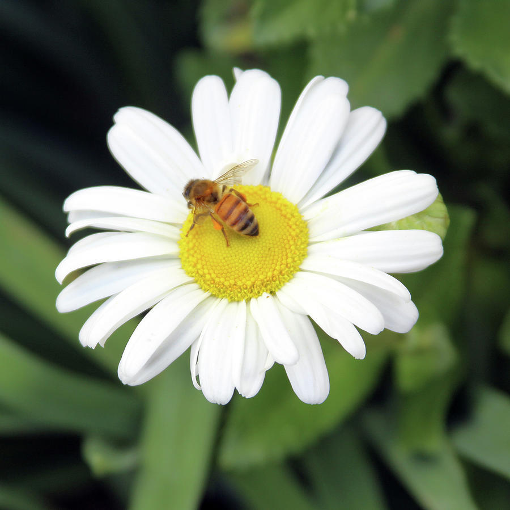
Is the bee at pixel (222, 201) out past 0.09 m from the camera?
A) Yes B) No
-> A
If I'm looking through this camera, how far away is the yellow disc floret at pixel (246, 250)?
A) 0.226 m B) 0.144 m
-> B
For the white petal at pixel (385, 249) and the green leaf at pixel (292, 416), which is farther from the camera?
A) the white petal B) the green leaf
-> B
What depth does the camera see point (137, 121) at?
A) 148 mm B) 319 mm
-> A
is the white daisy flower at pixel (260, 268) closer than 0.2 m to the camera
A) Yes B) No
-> A
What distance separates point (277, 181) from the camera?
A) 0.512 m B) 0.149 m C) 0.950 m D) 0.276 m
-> B
